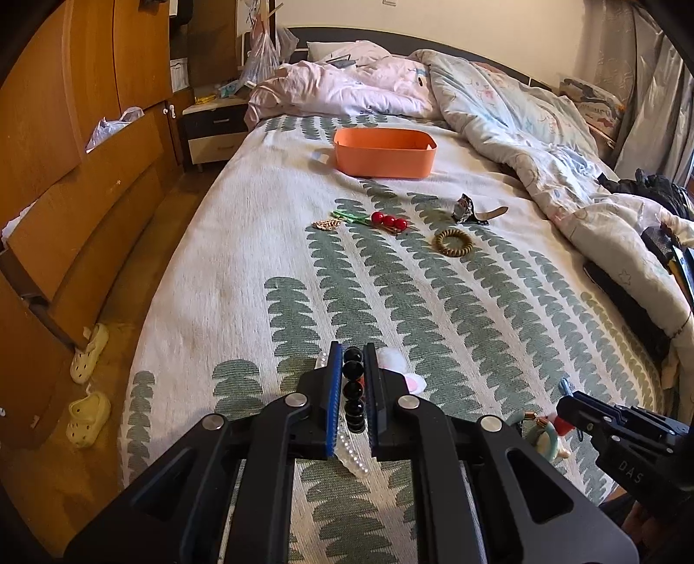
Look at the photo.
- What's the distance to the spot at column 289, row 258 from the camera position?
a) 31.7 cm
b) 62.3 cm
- a
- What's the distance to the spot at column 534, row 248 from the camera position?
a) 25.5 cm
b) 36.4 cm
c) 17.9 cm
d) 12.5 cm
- b
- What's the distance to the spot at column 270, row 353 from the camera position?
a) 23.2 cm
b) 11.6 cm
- a
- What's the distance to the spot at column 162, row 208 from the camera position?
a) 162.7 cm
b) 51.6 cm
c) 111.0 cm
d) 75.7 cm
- c
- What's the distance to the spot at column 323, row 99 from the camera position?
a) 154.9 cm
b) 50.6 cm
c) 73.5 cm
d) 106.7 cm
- c
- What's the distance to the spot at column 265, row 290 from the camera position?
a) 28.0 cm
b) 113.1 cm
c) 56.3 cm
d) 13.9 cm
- a
